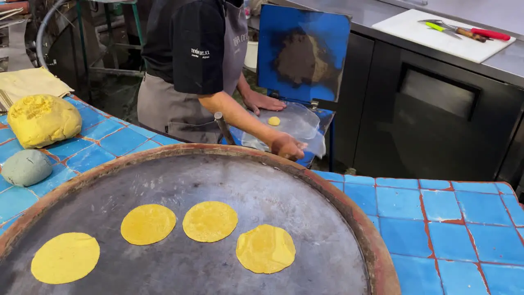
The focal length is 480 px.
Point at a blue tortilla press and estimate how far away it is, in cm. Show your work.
Pixel: (301, 62)
Opposite edges: (299, 9), (308, 166)
Span in pixels = √((308 - 299)² + (166 - 9)²) = 157 px
Physical span ≈ 53.6 cm
Depth = focal length × physical span / span in pixels = 480 × 53.6 / 157 = 163.9 cm
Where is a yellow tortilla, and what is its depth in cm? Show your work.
Pixel: (65, 258)
Opposite edges: (31, 272), (98, 245)
Span in pixels = √((98 - 31)² + (272 - 245)²) = 72 px
Physical span ≈ 14.1 cm
Depth = focal length × physical span / span in pixels = 480 × 14.1 / 72 = 94.0 cm
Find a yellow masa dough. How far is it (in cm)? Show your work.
Pixel: (43, 120)
Opposite edges: (7, 121), (81, 119)
Span in pixels = √((81 - 7)² + (121 - 119)²) = 74 px
Physical span ≈ 19.2 cm
Depth = focal length × physical span / span in pixels = 480 × 19.2 / 74 = 124.5 cm
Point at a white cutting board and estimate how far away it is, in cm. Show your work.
Pixel: (439, 39)
Opposite edges: (372, 25), (501, 49)
Span in pixels = √((501 - 372)² + (49 - 25)²) = 131 px
Physical span ≈ 45.8 cm
Depth = focal length × physical span / span in pixels = 480 × 45.8 / 131 = 167.8 cm
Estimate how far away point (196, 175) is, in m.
1.084
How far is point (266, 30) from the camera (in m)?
1.643
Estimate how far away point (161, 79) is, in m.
1.444
